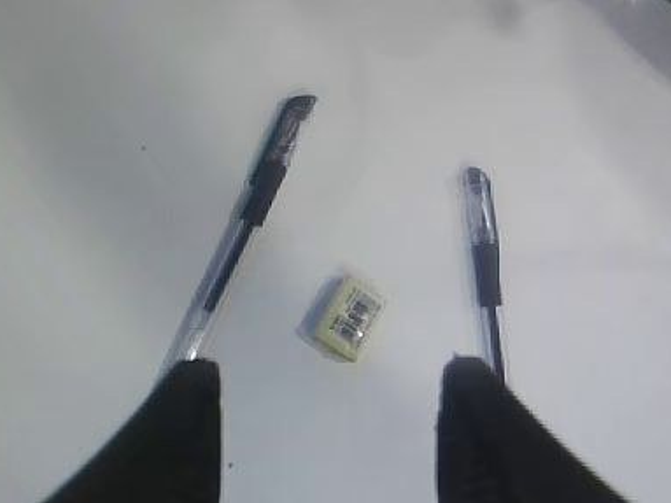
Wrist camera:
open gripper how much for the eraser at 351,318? Something like 0.023 meters.
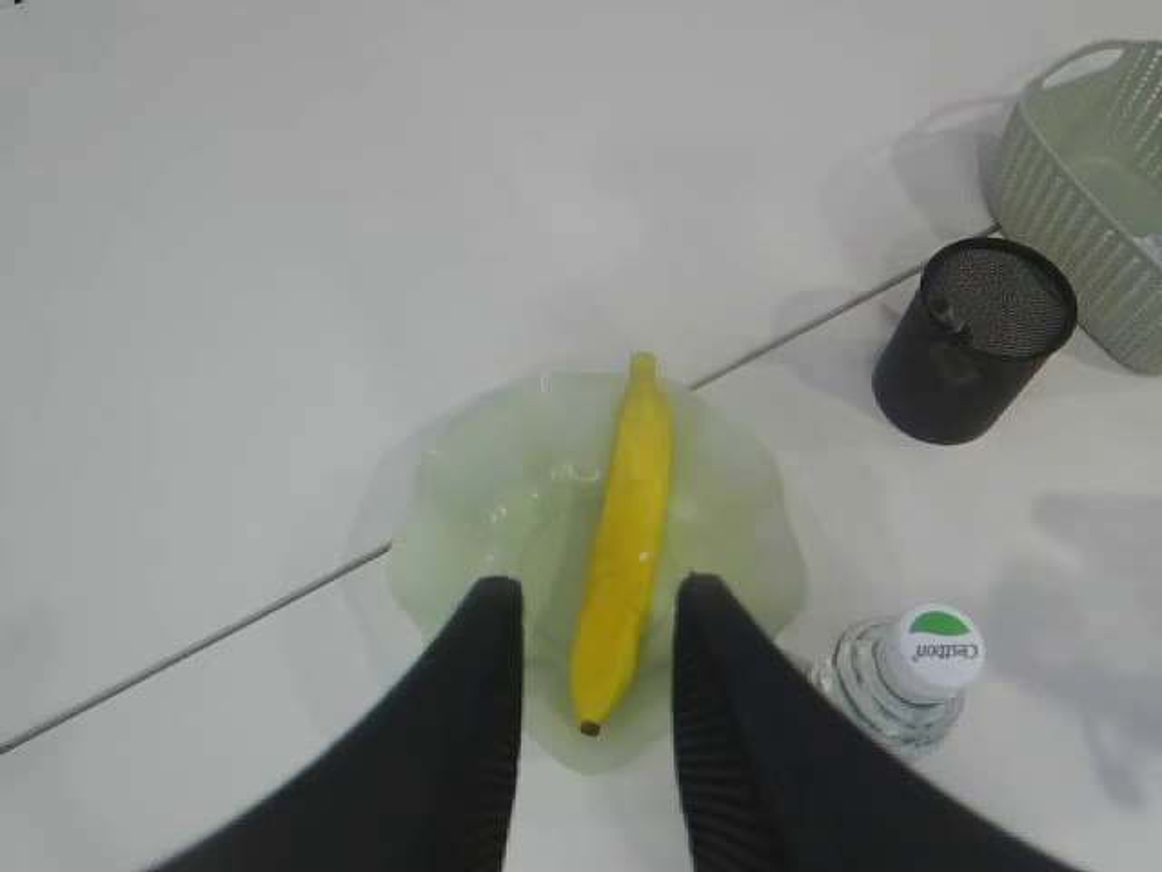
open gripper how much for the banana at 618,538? Something like 0.039 meters.
